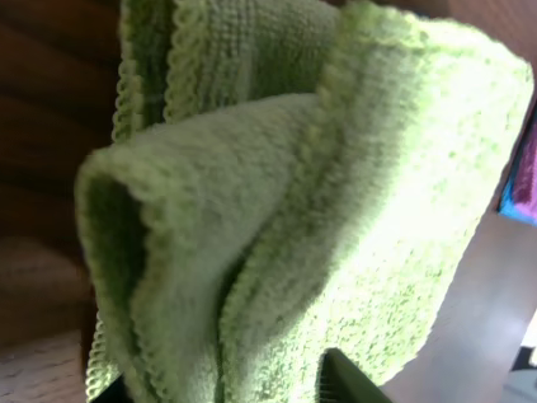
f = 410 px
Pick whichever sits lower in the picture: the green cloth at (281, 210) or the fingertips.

the fingertips

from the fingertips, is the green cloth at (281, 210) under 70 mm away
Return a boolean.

true

